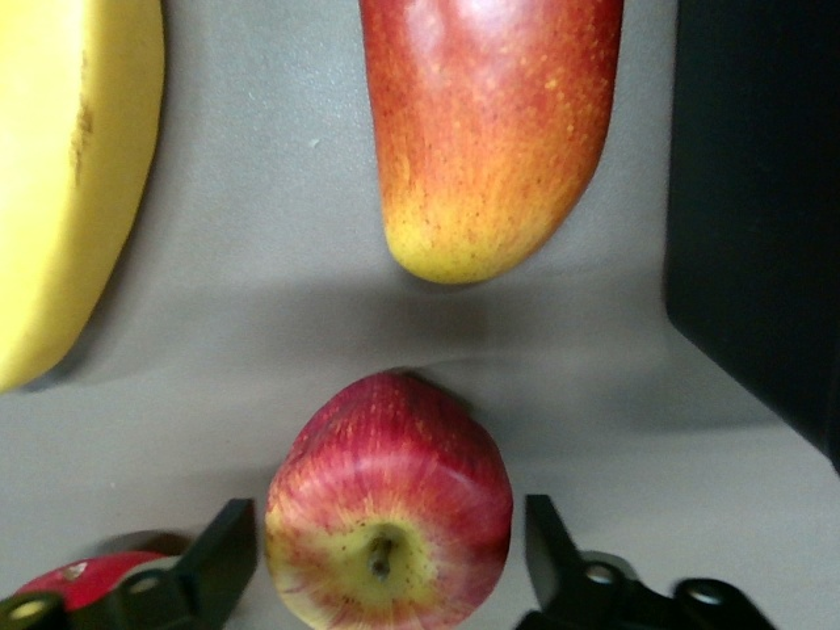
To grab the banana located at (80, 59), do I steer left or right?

Left.

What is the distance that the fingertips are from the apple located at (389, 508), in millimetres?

About 43 millimetres.

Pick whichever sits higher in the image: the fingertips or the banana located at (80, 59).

The banana located at (80, 59).

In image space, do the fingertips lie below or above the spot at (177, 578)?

Above.

